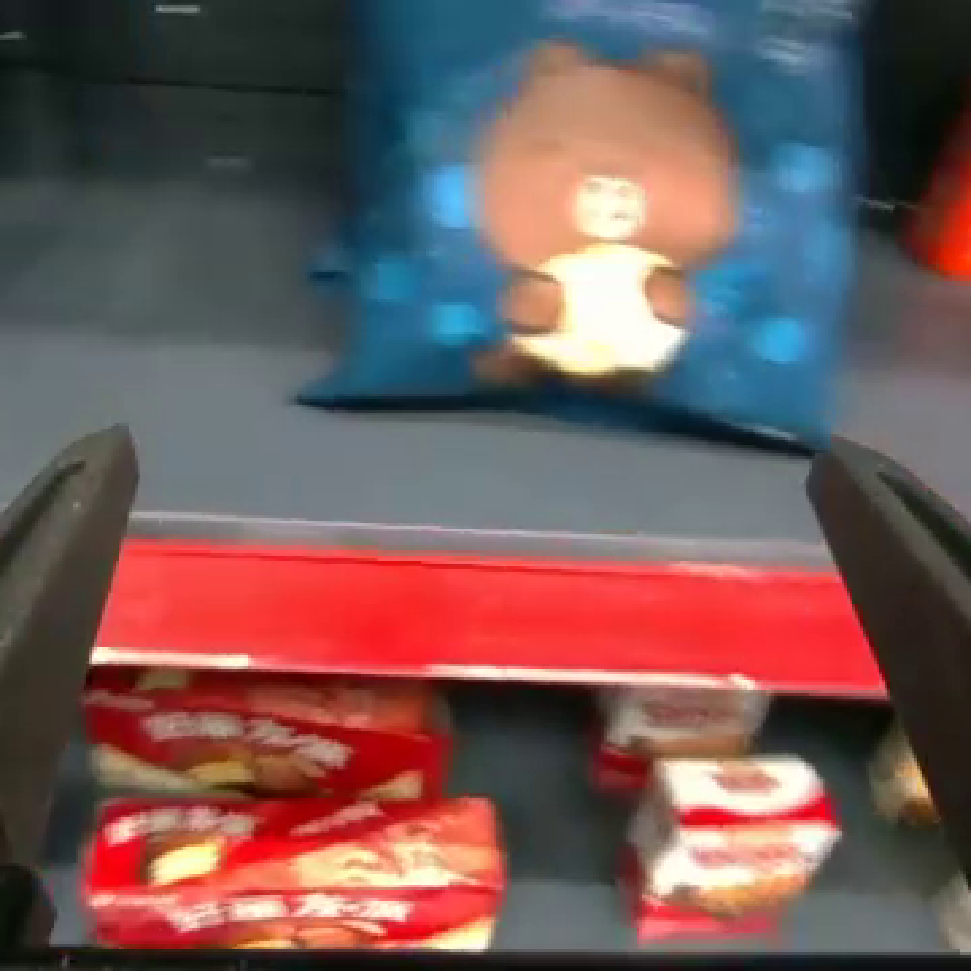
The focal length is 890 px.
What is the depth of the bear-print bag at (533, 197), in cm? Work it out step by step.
Real size ≈ 17.2 cm
Endpoints: (355, 183), (850, 224)
Size in the image = √((850 − 355)² + (224 − 183)²) = 497 px
Distance from the camera = focal length × real size / size in the image = 890 × 17.2 / 497 = 30.8 cm
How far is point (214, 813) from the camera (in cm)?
54.2
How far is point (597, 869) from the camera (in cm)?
64.2
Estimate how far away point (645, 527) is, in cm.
29.0
